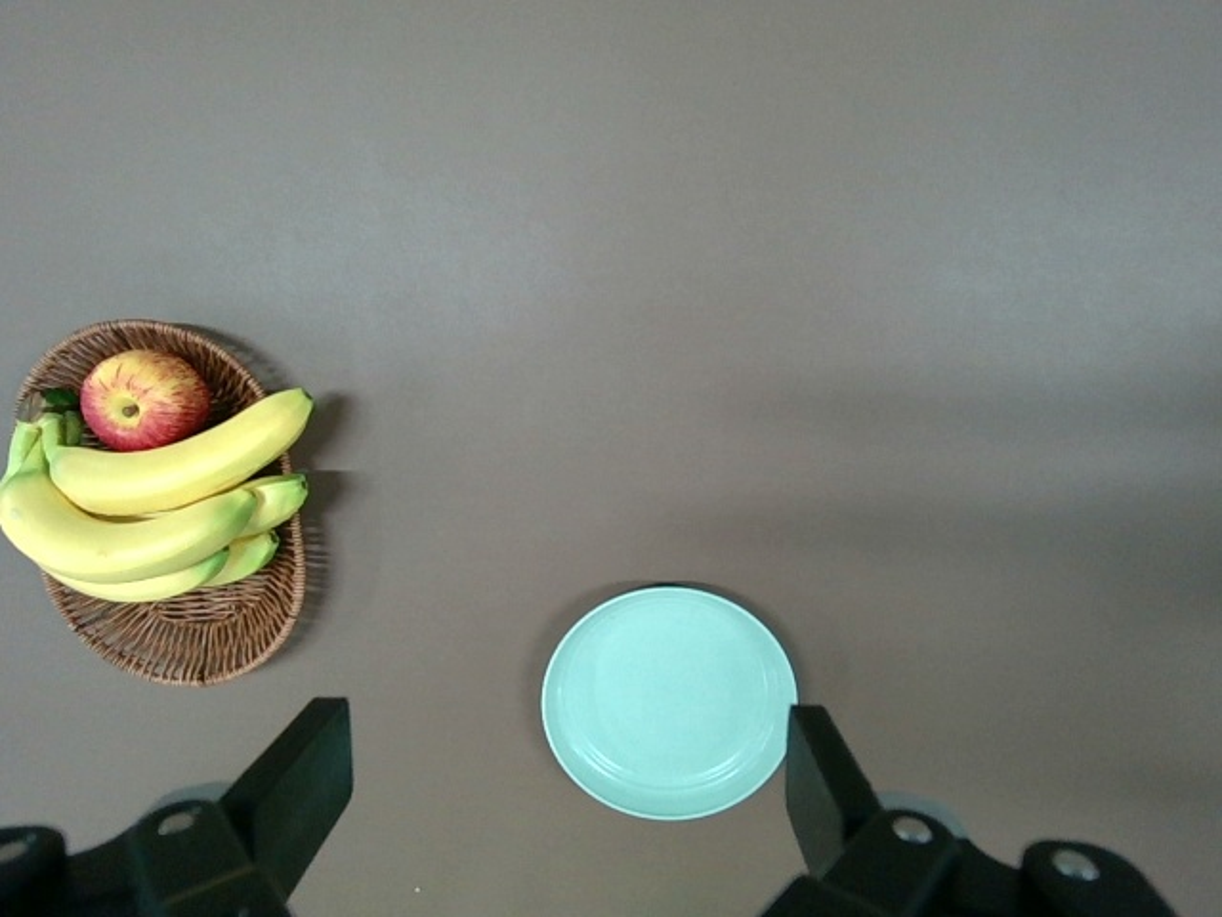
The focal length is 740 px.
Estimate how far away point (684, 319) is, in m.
0.542
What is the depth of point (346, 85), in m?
0.515
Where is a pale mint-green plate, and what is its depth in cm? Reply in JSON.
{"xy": [669, 686], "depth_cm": 59.4}
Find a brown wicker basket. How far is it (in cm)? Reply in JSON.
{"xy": [210, 635], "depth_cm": 58.7}
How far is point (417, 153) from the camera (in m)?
0.523
